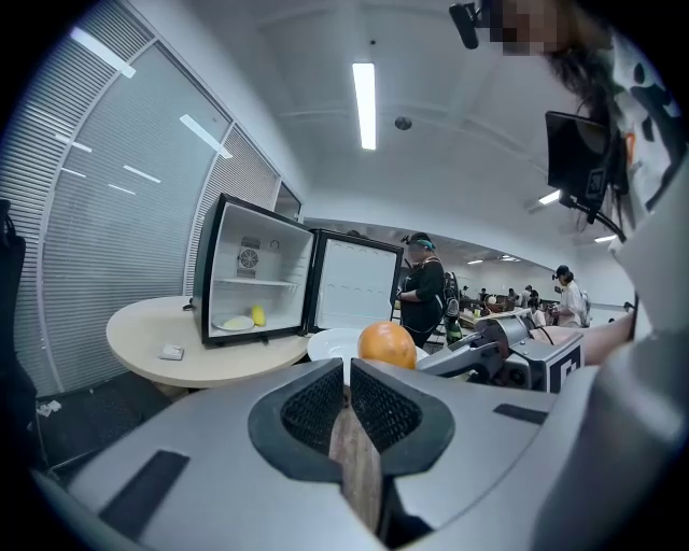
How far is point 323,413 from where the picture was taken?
Approx. 0.08 metres
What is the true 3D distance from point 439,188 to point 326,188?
Approx. 2.21 metres
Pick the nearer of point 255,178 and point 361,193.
Point 255,178
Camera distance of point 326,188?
Approx. 3.04 metres
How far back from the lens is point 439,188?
Approx. 2.60 metres
